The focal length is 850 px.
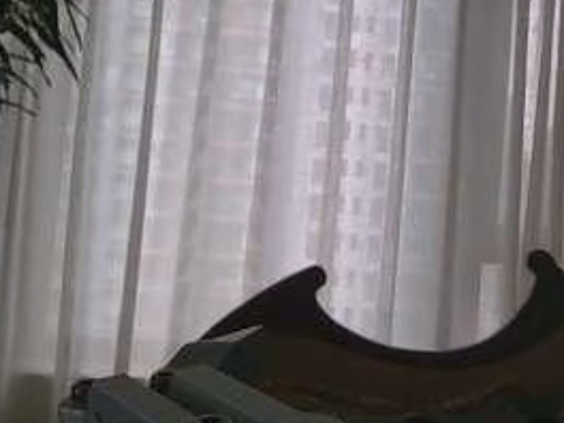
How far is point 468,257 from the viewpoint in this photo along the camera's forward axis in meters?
2.60

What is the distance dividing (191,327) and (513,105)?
1198 mm

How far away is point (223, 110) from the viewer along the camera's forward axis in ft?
8.59

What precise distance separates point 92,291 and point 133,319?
14.5 cm

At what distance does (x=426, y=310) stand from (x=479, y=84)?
0.73m

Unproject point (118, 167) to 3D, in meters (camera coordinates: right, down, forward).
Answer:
(-0.479, -0.137, 2.631)

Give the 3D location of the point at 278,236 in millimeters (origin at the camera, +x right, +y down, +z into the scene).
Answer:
(-3, 71, 2616)

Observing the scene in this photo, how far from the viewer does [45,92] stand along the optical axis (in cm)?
265.9

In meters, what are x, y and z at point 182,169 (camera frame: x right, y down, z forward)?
(-0.291, -0.130, 2.623)

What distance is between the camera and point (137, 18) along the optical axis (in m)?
2.63

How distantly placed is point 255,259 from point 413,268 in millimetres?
484

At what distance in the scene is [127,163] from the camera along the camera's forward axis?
262.9 centimetres

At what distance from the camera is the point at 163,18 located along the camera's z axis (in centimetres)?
261.9

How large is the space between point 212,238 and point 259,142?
0.32 meters

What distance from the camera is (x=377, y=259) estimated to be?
2611mm

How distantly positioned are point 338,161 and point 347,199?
12.2 centimetres

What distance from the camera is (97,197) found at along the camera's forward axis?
8.641 feet

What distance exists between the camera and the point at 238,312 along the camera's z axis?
2.03 metres
